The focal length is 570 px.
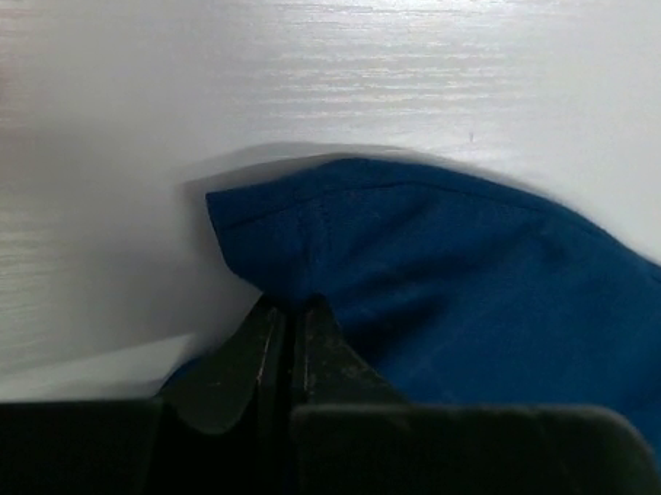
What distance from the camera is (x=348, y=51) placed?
0.413 ft

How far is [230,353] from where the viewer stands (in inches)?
3.86

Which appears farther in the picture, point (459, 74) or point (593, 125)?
point (593, 125)

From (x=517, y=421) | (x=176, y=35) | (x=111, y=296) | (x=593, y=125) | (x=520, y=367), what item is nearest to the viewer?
(x=517, y=421)

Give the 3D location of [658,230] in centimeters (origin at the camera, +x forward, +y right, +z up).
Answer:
(19.4, 11.1, 0.6)

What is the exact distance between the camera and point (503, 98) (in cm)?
14.7

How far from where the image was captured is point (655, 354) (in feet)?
0.712

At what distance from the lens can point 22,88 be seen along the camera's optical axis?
10.6 centimetres

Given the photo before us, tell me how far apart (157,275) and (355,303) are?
5.5cm

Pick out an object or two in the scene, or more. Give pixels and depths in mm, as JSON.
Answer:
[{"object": "navy cloth", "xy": [489, 302], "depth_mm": 176}]

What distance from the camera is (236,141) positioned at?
4.98 inches

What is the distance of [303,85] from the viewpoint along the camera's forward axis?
126 mm

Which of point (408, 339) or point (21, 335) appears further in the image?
point (408, 339)

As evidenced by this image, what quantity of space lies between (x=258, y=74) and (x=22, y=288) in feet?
0.231

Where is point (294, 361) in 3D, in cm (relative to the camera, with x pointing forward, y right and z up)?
(9.6, -0.6, -1.9)

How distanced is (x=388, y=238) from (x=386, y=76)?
0.042 metres

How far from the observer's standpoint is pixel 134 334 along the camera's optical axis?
140mm
